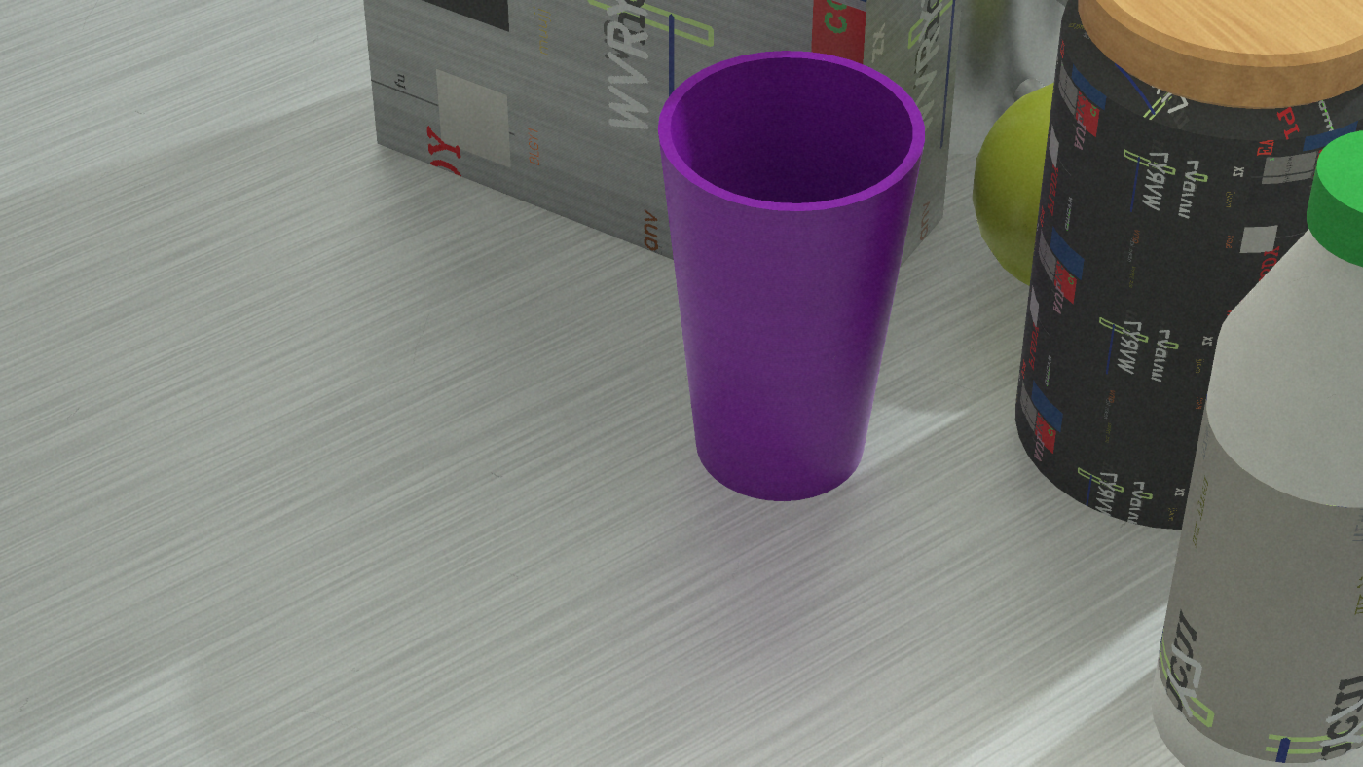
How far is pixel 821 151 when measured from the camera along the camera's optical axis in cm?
67.2

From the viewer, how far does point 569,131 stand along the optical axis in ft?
2.475

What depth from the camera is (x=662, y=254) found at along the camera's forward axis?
2.506ft

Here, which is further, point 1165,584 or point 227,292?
point 227,292

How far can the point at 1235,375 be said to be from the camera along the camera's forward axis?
55.1cm

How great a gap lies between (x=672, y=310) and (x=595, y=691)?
0.145 m

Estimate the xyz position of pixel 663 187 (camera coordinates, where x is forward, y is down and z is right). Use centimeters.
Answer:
(74.7, -5.6, -0.5)

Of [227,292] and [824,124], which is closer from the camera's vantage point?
[824,124]

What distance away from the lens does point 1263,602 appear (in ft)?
1.883

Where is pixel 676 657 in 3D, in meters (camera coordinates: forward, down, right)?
(0.649, 0.068, -0.001)

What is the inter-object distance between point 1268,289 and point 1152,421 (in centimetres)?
10.8

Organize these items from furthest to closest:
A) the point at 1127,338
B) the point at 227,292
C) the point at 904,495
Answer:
the point at 227,292, the point at 904,495, the point at 1127,338

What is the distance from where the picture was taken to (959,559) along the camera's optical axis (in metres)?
0.674

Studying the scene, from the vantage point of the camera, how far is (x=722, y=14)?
0.695 metres

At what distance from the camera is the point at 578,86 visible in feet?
2.430

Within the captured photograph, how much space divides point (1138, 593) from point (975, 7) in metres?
0.195

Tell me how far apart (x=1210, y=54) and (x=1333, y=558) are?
11.6cm

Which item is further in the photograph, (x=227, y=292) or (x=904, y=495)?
(x=227, y=292)

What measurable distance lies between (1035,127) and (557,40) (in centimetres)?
13.6

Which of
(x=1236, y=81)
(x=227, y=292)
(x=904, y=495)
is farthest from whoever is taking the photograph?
(x=227, y=292)

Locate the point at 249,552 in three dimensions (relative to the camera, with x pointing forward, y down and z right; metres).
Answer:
(0.676, 0.044, -0.112)

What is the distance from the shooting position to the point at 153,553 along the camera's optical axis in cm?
67.5

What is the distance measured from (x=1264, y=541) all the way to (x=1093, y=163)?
105 mm
